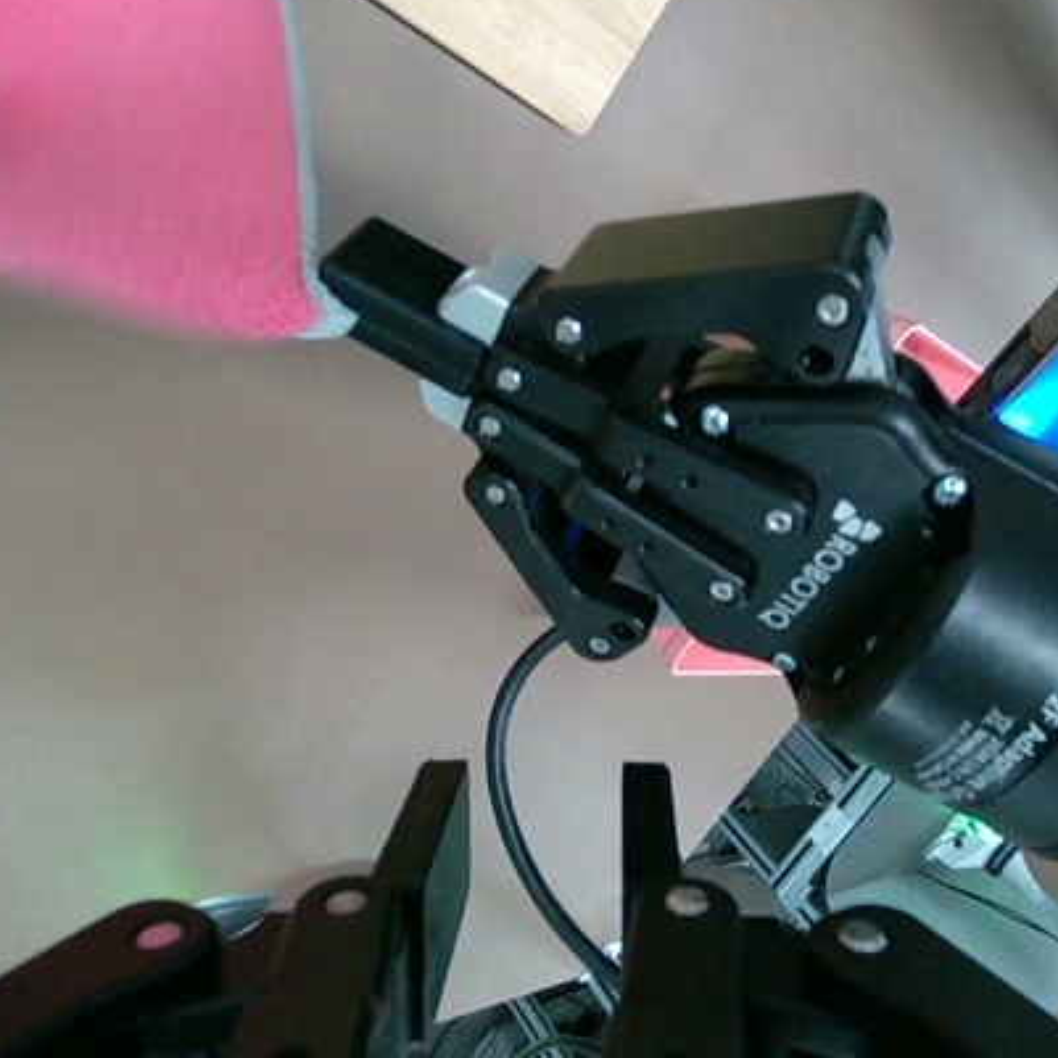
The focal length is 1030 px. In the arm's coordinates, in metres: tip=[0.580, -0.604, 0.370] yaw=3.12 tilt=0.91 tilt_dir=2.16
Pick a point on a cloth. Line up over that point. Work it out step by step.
Cloth: at (88, 69)
Where the gripper would land: (155, 285)
Error right in the image ≈ 0.011 m (measured in the arm's xy plane; from this camera angle, the point appears left of the landing spot)
Error up in the image ≈ 0.038 m
Image right, in the arm's axes = (cos(yaw), sin(yaw)) = (cos(3.12), sin(3.12)) = (-1.000, 0.022)
Image up, in the arm's axes = (-sin(yaw), cos(yaw)) = (-0.022, -1.000)
Move = error right × image right + error up × image up = 0.011 × (-1.000, 0.022) + 0.038 × (-0.022, -1.000) = (-0.012, -0.038) m
New position = tip + move = (0.580, -0.604) + (-0.012, -0.038) = (0.568, -0.642) m
Distance to move = √((-0.012)² + (-0.038)²) = 0.040 m
Lined up before the move (within 0.02 m)? 0.040 ≥ 0.02, so no
